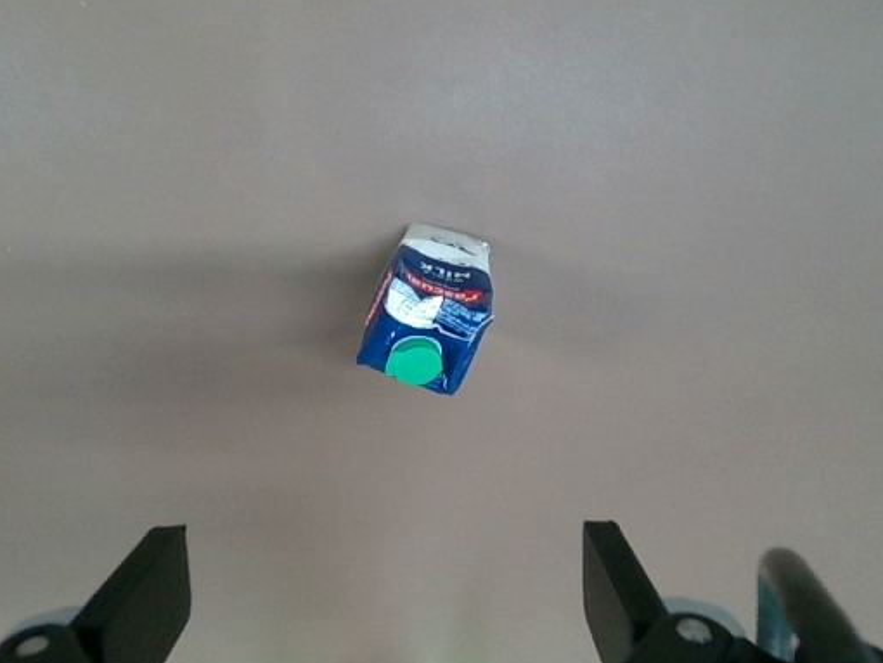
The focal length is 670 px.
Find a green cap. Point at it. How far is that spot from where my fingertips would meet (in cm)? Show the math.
Where the fingertips would meet: pixel (385, 534), depth: about 16.4 cm
Green cap: pixel (416, 355), depth: about 41.2 cm
Forward = object depth - fingertip depth = 41.2 - 16.4 = 24.8 cm
Right of the fingertips: about 0.3 cm
Down from the fingertips: about -2.0 cm
Straight-line distance = sqrt(forward^2 + right^2 + down^2) = sqrt(24.8^2 + 0.3^2 + (-2.0)^2) = 24.9 cm
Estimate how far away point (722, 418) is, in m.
0.64
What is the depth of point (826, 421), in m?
0.64
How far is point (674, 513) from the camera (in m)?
0.66
